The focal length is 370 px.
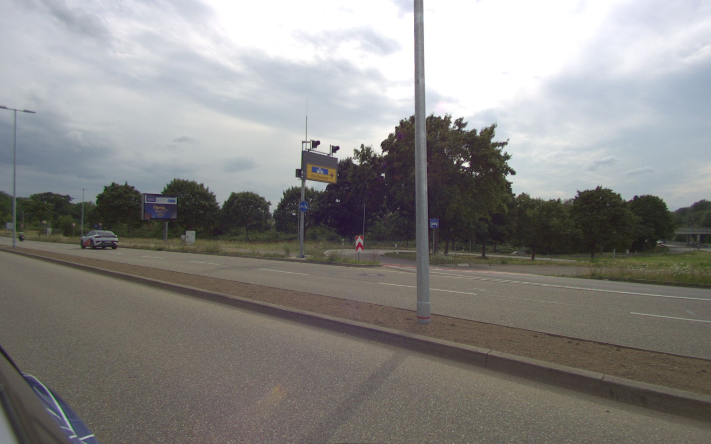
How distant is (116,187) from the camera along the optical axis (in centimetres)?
7311

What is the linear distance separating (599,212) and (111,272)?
2752 inches

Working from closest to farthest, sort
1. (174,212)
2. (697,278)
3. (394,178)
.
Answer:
(697,278) < (394,178) < (174,212)

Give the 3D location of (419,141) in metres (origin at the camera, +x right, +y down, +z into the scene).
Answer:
(0.97, -1.08, 5.15)

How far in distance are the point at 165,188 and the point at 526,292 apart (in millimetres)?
74216

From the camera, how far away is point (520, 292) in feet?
32.4

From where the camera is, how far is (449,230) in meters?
48.1

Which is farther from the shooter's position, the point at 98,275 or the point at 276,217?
the point at 276,217

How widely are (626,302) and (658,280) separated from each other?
742 cm

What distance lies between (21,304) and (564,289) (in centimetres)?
1347

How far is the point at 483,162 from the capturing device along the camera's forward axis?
28406 mm

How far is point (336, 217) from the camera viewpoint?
58.0m

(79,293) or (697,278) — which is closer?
(79,293)

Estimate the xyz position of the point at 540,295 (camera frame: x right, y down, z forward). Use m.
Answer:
(4.83, 1.85, 9.35)

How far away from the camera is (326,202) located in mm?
59807

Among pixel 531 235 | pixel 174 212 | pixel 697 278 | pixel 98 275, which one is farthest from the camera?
pixel 531 235

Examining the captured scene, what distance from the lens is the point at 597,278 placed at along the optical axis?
15270mm

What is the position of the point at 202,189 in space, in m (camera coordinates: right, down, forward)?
(-29.08, -6.08, 72.96)

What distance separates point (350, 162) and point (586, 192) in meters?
51.5

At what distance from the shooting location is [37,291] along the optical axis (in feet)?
32.0

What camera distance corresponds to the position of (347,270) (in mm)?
16103

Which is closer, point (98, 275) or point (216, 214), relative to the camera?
point (98, 275)

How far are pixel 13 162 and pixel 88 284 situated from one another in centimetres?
2515
